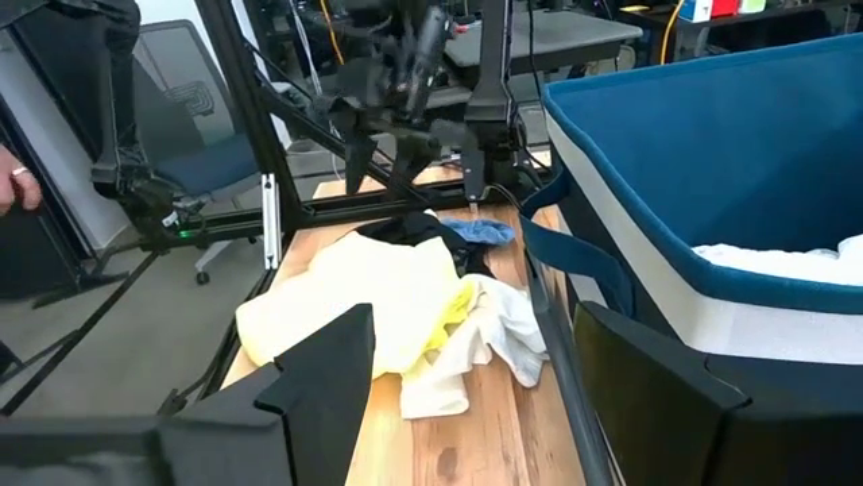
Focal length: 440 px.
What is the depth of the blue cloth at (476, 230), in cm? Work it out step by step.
Real size ≈ 9.4 cm
Endpoints: (450, 227), (514, 235)
Apparent size = √((514 - 450)² + (235 - 227)²) = 64 px
Depth = focal length × real size / apparent size = 440 × 9.4 / 64 = 64.6 cm
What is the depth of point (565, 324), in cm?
29.8
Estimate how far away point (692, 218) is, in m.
0.42
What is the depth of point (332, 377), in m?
0.07
